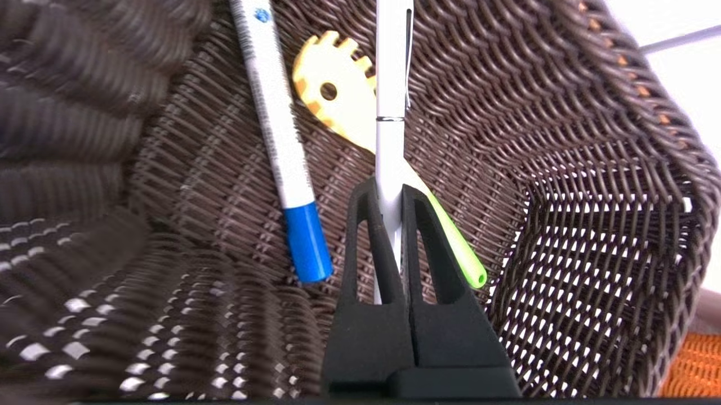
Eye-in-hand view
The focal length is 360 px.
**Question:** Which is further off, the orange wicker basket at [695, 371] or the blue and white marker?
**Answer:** the orange wicker basket

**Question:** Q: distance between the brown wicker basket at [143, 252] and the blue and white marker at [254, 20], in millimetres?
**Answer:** roughly 108 mm

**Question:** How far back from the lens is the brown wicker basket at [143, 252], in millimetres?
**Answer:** roughly 143 mm

